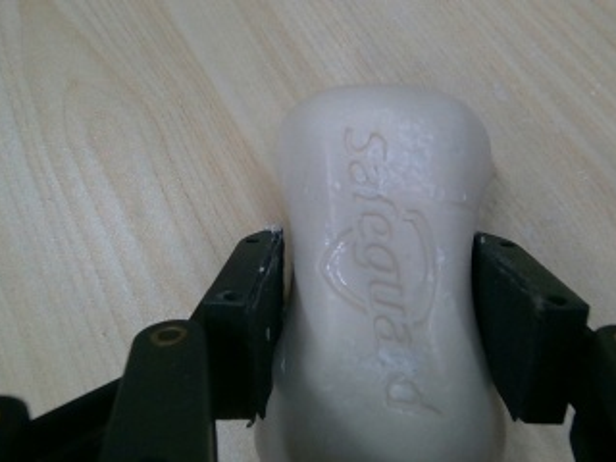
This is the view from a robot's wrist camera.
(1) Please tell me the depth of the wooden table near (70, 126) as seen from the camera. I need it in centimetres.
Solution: The wooden table near (70, 126) sits about 12.8 centimetres away.
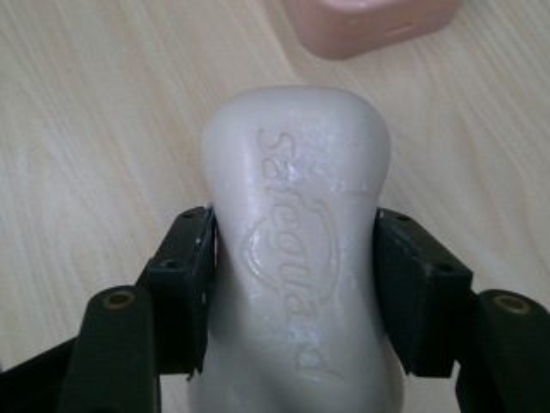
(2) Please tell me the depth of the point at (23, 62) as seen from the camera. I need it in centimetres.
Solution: The point at (23, 62) sits about 17.8 centimetres away.
